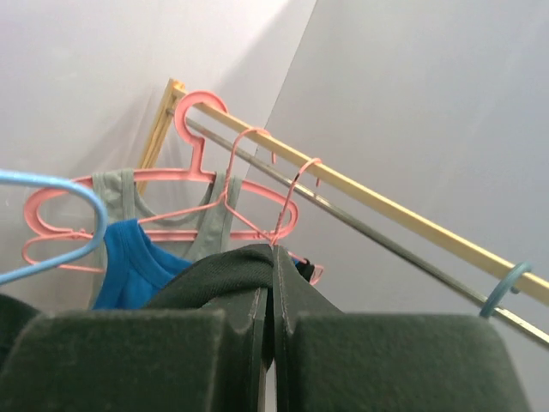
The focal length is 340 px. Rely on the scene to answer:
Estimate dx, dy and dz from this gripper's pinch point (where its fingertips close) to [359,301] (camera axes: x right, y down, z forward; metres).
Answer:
(0.158, 0.150, 0.471)

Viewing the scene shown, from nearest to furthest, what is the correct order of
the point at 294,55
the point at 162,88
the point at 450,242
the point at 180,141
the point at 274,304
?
the point at 274,304 → the point at 450,242 → the point at 162,88 → the point at 180,141 → the point at 294,55

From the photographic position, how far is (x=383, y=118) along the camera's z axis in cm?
59.7

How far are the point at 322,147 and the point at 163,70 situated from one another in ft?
1.050

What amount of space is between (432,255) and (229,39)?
0.505m

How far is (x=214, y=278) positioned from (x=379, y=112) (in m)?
0.574

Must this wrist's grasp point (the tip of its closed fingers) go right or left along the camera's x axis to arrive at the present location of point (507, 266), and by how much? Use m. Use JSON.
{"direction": "right", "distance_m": 0.169}

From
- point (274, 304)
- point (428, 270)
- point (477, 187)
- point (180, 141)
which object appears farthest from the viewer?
point (180, 141)

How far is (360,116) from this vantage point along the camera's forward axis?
0.623m

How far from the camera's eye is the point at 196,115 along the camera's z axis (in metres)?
0.558

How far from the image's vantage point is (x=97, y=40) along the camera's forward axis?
0.462 m

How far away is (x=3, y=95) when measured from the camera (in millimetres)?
424

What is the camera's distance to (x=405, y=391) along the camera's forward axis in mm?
30

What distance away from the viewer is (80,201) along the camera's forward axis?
1.826ft

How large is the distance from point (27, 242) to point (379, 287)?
567 millimetres

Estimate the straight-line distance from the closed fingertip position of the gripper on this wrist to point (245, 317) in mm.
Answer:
77

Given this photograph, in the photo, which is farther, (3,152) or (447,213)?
(447,213)

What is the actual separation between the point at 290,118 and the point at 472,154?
359mm

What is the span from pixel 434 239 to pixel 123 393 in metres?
0.280

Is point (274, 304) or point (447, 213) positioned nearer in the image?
point (274, 304)

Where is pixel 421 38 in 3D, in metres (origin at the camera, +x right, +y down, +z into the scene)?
(0.245, -0.287, 0.557)

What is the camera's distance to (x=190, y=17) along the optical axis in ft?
1.740

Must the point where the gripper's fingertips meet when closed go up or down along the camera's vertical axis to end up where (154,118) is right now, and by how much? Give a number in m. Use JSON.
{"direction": "up", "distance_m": 0.165}

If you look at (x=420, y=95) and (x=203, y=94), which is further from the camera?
(x=420, y=95)

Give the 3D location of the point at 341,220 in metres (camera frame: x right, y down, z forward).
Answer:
(0.067, 0.010, 0.338)

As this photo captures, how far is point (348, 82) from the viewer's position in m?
0.638

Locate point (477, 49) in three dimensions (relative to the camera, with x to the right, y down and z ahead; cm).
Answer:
(30.8, -24.4, 50.7)
